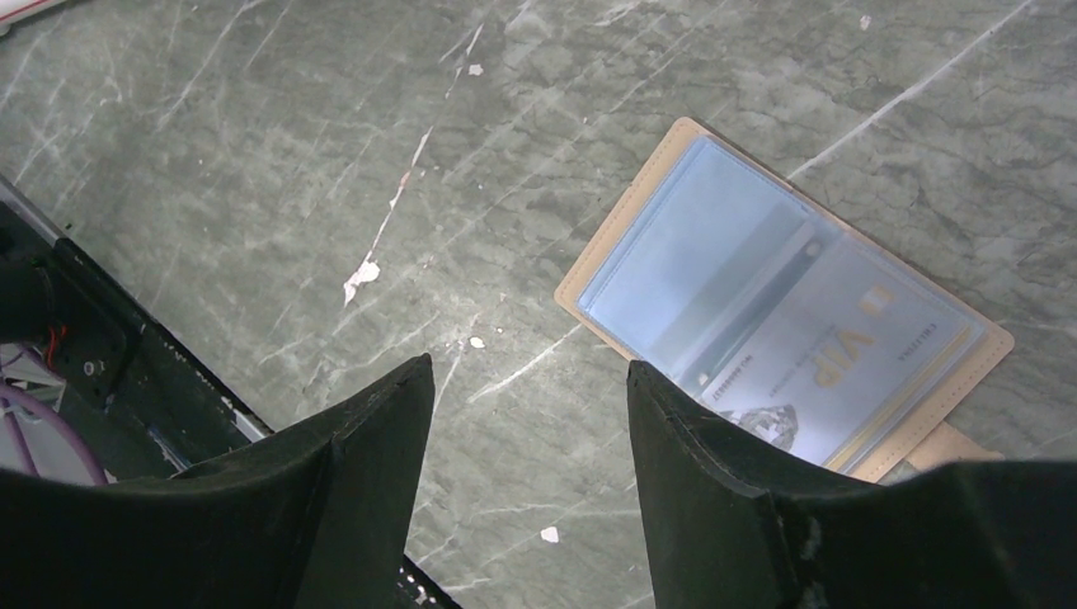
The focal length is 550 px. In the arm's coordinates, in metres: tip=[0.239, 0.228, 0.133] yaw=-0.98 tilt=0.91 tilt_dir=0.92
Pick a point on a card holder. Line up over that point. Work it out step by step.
Card holder: at (789, 319)
Going straight down, the gripper lands at: (632, 335)
Error right in the image ~ 0.067 m
Error up in the image ~ 0.009 m
Image right, in the arm's axes = (cos(yaw), sin(yaw)) = (cos(-0.98), sin(-0.98)) = (0.557, -0.830)
Image up, in the arm's axes = (-sin(yaw), cos(yaw)) = (0.830, 0.557)
Move = error right * image right + error up * image up = 0.067 * (0.557, -0.830) + 0.009 * (0.830, 0.557) = (0.045, -0.051) m
Goal = tip + move = (0.239, 0.228) + (0.045, -0.051) = (0.284, 0.177) m
Length of the move = sqrt(0.045**2 + (-0.051)**2) = 0.068 m
Already lined up (within 0.02 m)? 0.068 >= 0.02, so no
